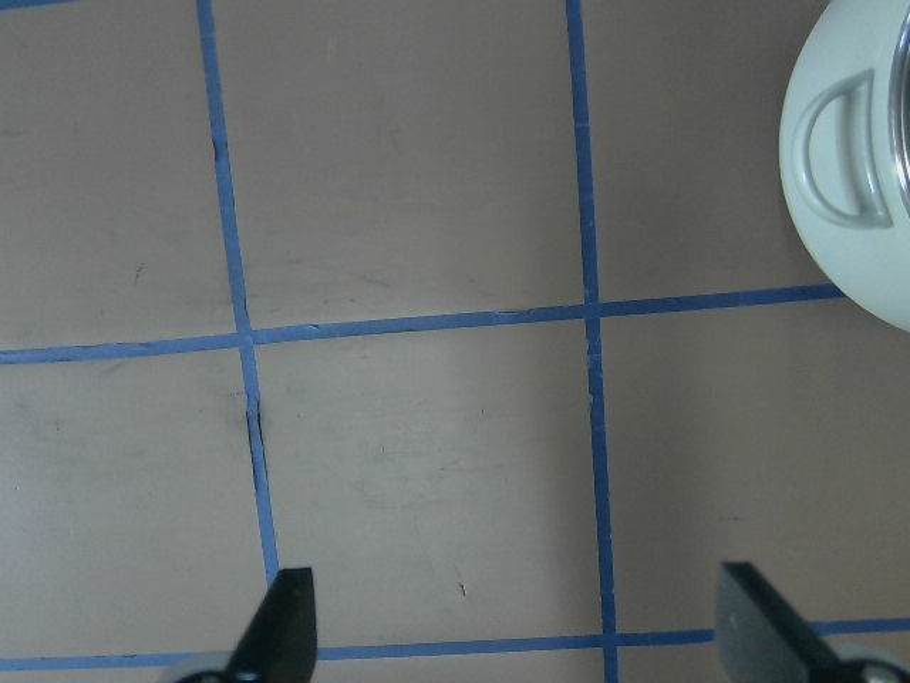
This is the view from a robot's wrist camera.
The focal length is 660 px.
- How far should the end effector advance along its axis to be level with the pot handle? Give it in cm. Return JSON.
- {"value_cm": 15.8}
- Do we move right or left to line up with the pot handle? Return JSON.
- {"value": "right"}
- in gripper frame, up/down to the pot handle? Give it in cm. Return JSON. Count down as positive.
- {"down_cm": -13.6}
